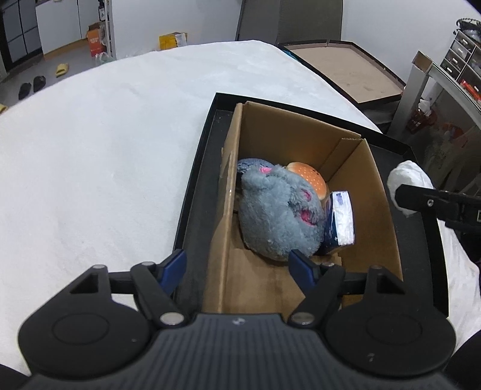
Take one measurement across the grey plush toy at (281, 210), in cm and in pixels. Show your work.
Real size ~ 8.0 cm
Opposite edges: (277, 260), (286, 169)
Size in the image = sqrt((286 - 277)**2 + (260 - 169)**2) = 91 px
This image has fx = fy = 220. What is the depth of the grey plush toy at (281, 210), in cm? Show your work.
Distance from the camera = focal length * real size / size in the image = 220 * 8.0 / 91 = 19.3 cm
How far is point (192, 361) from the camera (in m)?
0.04
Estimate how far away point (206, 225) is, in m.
0.24
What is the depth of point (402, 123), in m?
0.48
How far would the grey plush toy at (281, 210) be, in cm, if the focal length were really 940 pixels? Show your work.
Distance from the camera = focal length * real size / size in the image = 940 * 8.0 / 91 = 82.6 cm
